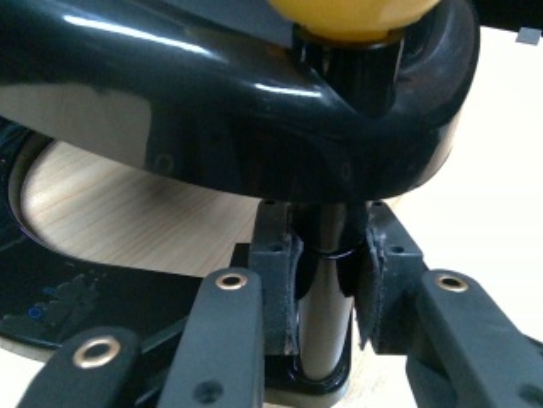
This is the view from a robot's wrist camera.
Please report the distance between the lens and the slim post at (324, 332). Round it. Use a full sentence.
The slim post at (324, 332) appears at a camera distance of 9 cm.
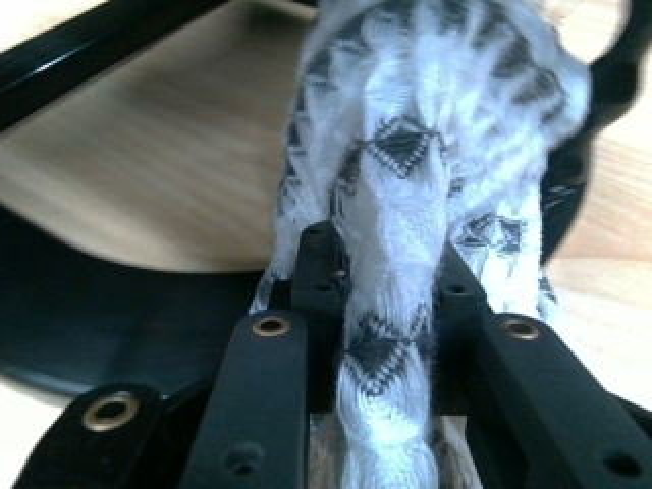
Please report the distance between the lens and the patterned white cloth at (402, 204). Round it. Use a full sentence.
The patterned white cloth at (402, 204) appears at a camera distance of 8 cm.
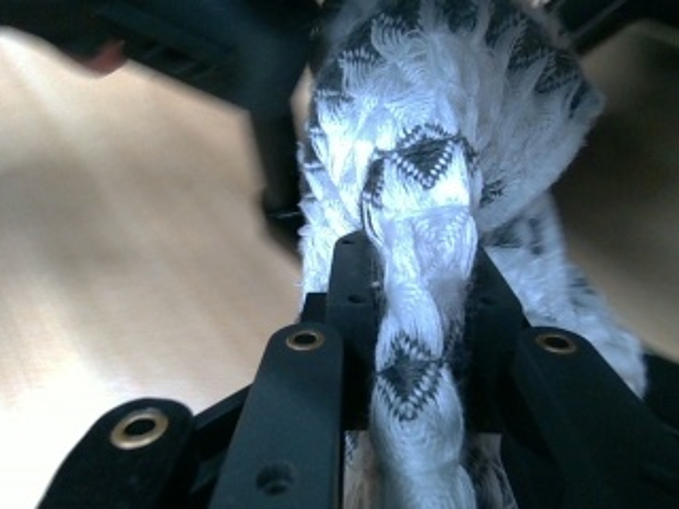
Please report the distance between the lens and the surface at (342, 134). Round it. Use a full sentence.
The surface at (342, 134) appears at a camera distance of 10 cm.
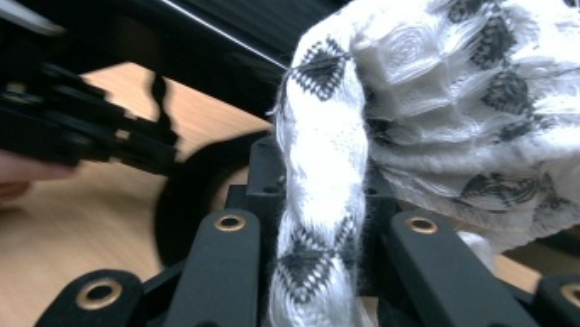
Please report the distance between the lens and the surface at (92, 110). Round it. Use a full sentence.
The surface at (92, 110) appears at a camera distance of 24 cm.
